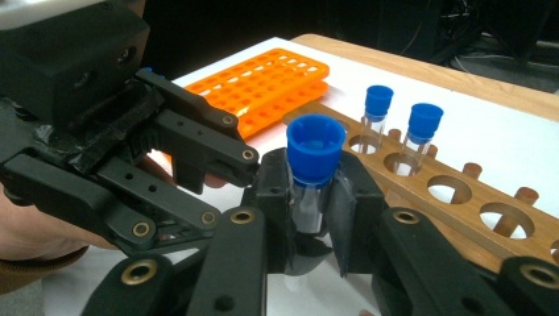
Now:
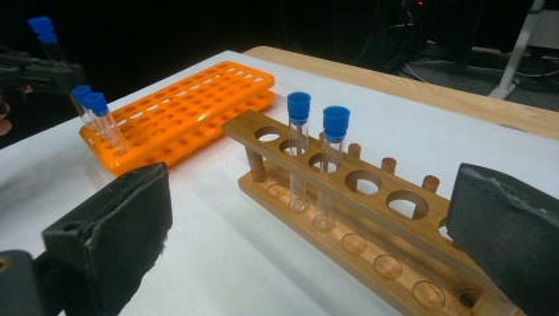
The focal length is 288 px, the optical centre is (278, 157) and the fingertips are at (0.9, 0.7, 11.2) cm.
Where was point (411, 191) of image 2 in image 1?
[510, 205]
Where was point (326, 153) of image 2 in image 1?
[405, 154]
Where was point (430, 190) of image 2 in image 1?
[528, 204]
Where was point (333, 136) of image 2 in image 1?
[420, 137]
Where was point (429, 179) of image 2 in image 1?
[524, 192]
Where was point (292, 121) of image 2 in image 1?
[367, 116]
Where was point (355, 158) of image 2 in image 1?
[436, 162]
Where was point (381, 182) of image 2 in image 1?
[470, 191]
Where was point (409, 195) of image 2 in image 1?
[505, 209]
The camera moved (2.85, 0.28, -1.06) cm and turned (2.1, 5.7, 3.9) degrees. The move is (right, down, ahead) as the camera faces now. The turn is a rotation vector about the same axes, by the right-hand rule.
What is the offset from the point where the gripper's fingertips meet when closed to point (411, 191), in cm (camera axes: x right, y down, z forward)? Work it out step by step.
Same point in image 1: (510, 205)
Lens distortion: small
Corrected for the turn = (510, 205) rotated by (-2.1, -5.7, -3.9) degrees = (470, 198)
Disparity in x = 470 − 411 = 59 px
Pixels from centre = 470 − 278 = 192 px
Depth = (focal length × move right − pixels from centre × move ahead) ÷ disparity = (288 × 2.85 − 192 × (-1.06)) ÷ 59 = (820.8 − (-203.52)) ÷ 59 = 1024.32 ÷ 59 = 17.4 cm
Right of the camera = (x − centre x) × depth ÷ focal length = (411 − 278) × 17.4 ÷ 288 = 8.0 cm
Down from the camera = (y − centre y) × depth ÷ focal length = (191 − 157) × 17.4 ÷ 288 = 2.1 cm
From the fingertips = (right, down, depth) − fingertips = (8.0, 2.1, 17.4) − (0.9, 0.7, 11.2) = (7.1, 1.4, 6.2) cm
Is that point where the fingertips would close? no
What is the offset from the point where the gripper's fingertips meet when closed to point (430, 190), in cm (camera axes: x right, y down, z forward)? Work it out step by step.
Same point in image 1: (528, 204)
Lens distortion: small
Corrected for the turn = (528, 204) rotated by (-2.1, -5.7, -3.9) degrees = (485, 196)
Disparity in x = 485 − 430 = 55 px
Pixels from centre = 485 − 278 = 207 px
Depth = (focal length × move right − pixels from centre × move ahead) ÷ disparity = (288 × 2.85 − 207 × (-1.06)) ÷ 55 = (820.8 − (-219.42)) ÷ 55 = 1040.22 ÷ 55 = 18.9 cm
Right of the camera = (x − centre x) × depth ÷ focal length = (430 − 278) × 18.9 ÷ 288 = 10.0 cm
Down from the camera = (y − centre y) × depth ÷ focal length = (190 − 157) × 18.9 ÷ 288 = 2.2 cm
From the fingertips = (right, down, depth) − fingertips = (10.0, 2.2, 18.9) − (0.9, 0.7, 11.2) = (9.1, 1.5, 7.7) cm
Is that point where the fingertips would close? no
